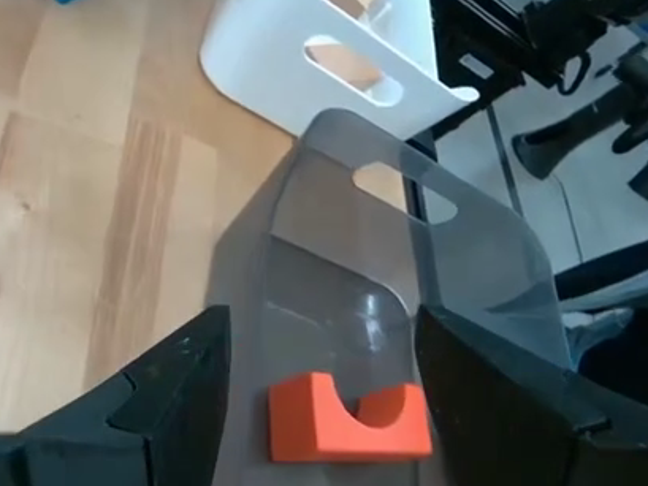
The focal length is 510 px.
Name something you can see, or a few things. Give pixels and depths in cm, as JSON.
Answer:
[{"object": "red arch block", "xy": [347, 423], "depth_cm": 19.0}, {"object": "white tray", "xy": [284, 26], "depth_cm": 23.2}]

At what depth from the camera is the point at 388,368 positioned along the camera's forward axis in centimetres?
26.1

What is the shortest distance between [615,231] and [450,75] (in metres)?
2.533

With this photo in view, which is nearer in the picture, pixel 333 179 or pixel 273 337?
pixel 273 337

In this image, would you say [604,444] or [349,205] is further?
[349,205]

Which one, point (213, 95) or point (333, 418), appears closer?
point (333, 418)

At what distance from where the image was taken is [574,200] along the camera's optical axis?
2572 millimetres

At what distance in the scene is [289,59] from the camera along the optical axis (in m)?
0.246

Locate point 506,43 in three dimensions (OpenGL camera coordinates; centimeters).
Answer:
(18.8, 20.8, -55.4)

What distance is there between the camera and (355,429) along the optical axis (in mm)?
190

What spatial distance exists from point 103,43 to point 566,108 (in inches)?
125.94

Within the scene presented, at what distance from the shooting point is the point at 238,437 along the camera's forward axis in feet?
0.638

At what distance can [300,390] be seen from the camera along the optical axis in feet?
0.626

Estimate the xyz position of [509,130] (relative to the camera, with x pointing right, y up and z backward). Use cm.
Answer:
(84.9, 52.1, -246.9)

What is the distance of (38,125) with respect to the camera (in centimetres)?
19.7

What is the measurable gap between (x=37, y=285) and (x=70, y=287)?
11mm

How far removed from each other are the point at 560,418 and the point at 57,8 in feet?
0.848

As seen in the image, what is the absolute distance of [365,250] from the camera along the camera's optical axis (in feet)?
0.935
